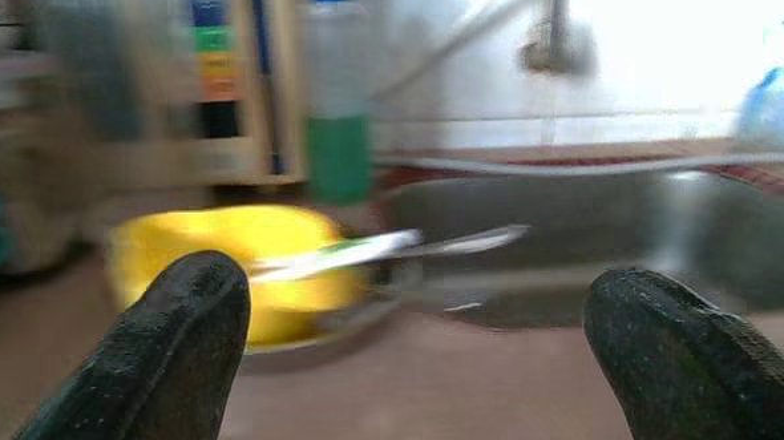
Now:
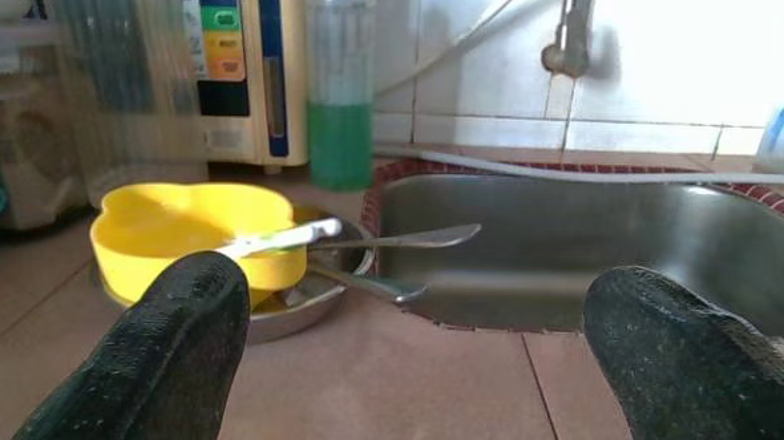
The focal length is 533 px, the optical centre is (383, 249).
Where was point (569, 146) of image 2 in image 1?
[556, 142]
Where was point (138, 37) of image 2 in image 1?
[134, 62]
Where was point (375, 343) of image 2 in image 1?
[424, 356]
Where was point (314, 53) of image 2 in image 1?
[308, 68]
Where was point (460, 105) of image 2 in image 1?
[444, 110]
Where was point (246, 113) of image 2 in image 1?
[242, 133]
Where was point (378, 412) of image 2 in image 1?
[448, 428]
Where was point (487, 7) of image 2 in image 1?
[464, 12]
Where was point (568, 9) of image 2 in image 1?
[549, 9]
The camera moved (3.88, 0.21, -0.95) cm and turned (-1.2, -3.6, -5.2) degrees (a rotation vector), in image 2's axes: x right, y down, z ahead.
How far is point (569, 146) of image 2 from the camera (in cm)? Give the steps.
Same point in image 1: (556, 142)
Lens distortion: small
With the camera's turn undone = (556, 142) rotated by (1.2, 3.6, 5.2) degrees = (604, 146)
Parallax in x = 604 - 569 = 35 px
Pixels from centre = 604 - 383 = 221 px
Depth = (focal length × move right - pixels from centre × move ahead) / parallax = (533 × 3.88 - 221 × (-0.95)) / 35 = (2068.04 - (-209.95)) / 35 = 2277.99 / 35 = 65.1 cm
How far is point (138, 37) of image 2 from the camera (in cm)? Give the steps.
Same point in image 1: (134, 62)
Lens distortion: small
With the camera's turn undone = (134, 62) rotated by (1.2, 3.6, 5.2) degrees = (190, 34)
Parallax in x = 190 - 138 = 52 px
Pixels from centre = 190 - 383 = -193 px
Depth = (focal length × move right - pixels from centre × move ahead) / parallax = (533 × 3.88 - (-193) × (-0.95)) / 52 = (2068.04 - 183.35) / 52 = 1884.69 / 52 = 36.2 cm
